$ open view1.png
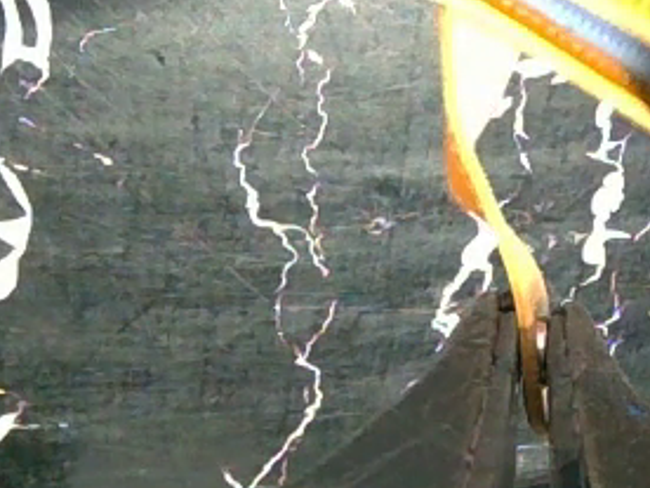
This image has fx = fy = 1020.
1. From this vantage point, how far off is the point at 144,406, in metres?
0.255
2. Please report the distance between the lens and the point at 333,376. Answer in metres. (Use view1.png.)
0.264
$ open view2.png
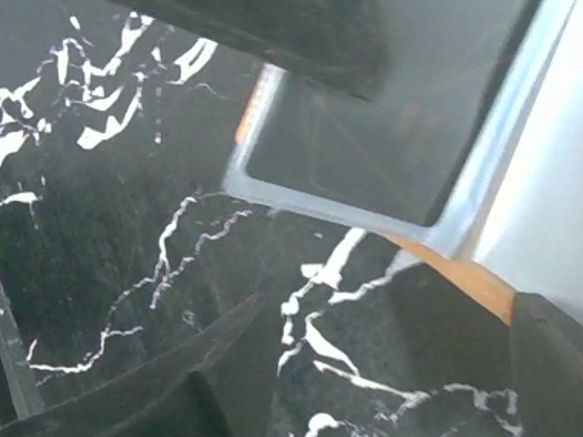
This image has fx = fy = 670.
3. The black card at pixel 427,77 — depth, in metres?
0.147
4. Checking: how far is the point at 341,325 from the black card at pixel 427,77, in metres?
0.079
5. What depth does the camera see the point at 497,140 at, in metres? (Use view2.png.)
0.156
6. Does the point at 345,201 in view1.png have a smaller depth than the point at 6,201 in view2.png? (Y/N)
Y
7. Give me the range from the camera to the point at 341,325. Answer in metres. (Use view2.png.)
0.192
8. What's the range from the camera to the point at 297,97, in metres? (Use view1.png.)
0.213
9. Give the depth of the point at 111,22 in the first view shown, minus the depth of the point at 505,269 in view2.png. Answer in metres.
0.032
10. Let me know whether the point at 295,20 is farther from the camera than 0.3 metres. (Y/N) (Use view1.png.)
N
